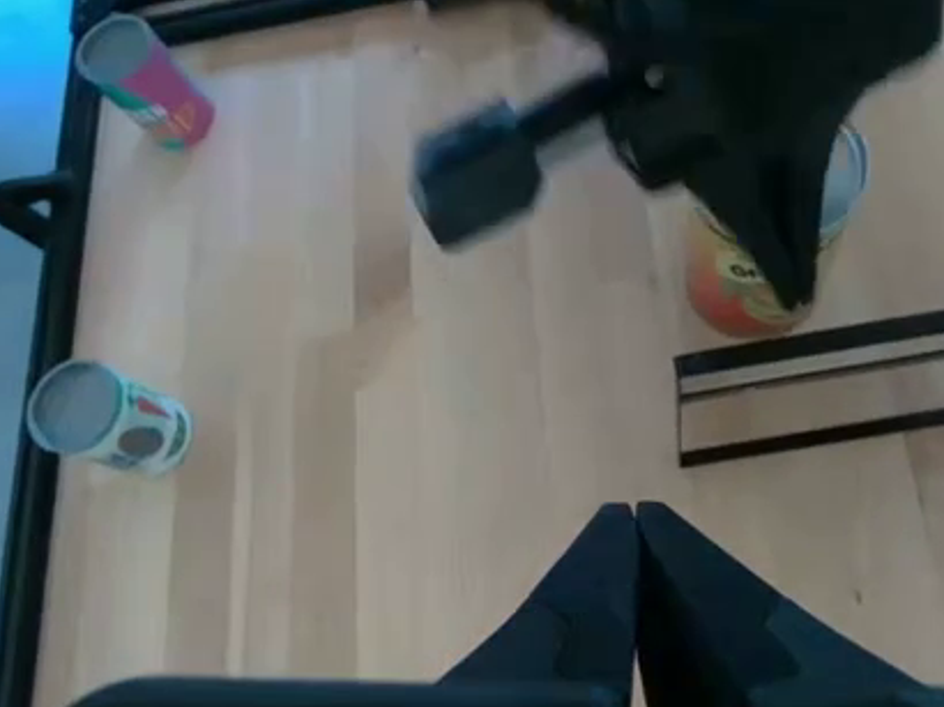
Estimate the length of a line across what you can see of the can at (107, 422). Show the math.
Physical size ~ 6.0 cm
Opposite edges: (98, 461), (120, 374)
Size in the image = sqrt((120 - 98)**2 + (461 - 374)**2) = 90 px
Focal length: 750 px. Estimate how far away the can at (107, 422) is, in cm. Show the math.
Distance = focal length * physical size / size in the image = 750 * 6.0 / 90 = 50.0 cm
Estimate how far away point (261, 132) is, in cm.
64.9
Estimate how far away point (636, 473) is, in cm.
51.1
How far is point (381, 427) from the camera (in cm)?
54.8
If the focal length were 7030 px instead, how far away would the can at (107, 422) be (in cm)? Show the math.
Distance = focal length * physical size / size in the image = 7030 * 6.0 / 90 = 468.7 cm
